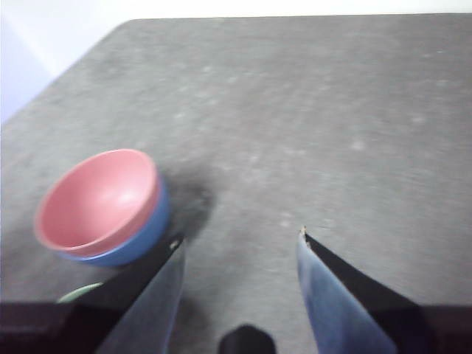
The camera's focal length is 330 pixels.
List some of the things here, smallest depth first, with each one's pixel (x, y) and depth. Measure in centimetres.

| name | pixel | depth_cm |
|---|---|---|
| blue bowl | [141, 242] | 37.2 |
| pink bowl | [104, 200] | 46.4 |

